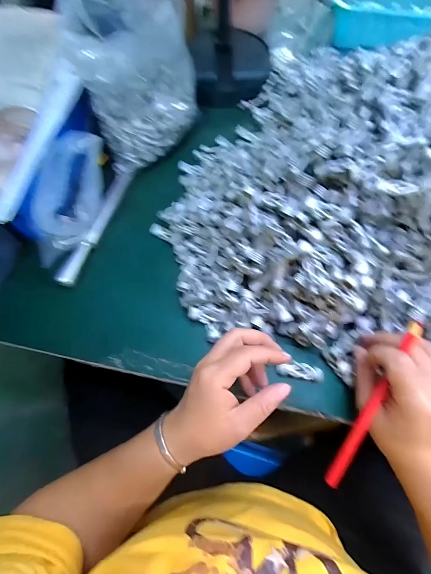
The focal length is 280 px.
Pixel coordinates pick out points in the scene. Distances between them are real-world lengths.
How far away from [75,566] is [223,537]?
0.116m

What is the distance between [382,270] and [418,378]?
0.103m

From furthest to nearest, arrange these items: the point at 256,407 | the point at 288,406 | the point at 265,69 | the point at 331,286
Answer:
the point at 265,69 → the point at 288,406 → the point at 331,286 → the point at 256,407

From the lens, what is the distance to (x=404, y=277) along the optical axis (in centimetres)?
29.4

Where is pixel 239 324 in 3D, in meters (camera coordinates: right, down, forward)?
(0.027, 0.043, 0.319)

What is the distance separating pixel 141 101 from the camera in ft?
1.162

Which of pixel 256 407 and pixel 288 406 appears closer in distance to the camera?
pixel 256 407

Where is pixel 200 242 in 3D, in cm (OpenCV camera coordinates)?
(-1.9, -5.7, 36.5)

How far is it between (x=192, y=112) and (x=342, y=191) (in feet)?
0.797

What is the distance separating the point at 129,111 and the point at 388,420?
1.451 ft

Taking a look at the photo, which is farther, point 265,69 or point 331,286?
point 265,69

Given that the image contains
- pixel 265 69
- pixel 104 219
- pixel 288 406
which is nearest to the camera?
pixel 288 406

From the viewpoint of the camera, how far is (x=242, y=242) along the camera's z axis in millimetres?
317

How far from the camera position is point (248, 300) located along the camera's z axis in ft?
1.017

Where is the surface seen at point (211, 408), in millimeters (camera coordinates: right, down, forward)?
(-4, 100, 234)

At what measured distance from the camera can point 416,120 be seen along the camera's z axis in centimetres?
26.7

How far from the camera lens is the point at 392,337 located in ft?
0.867

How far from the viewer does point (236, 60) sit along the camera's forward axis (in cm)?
46.4

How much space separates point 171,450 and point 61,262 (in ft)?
0.870

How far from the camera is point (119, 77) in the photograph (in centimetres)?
35.0

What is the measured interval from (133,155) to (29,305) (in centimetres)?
24.4

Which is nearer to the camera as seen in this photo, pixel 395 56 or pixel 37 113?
pixel 395 56

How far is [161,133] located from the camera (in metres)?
0.382
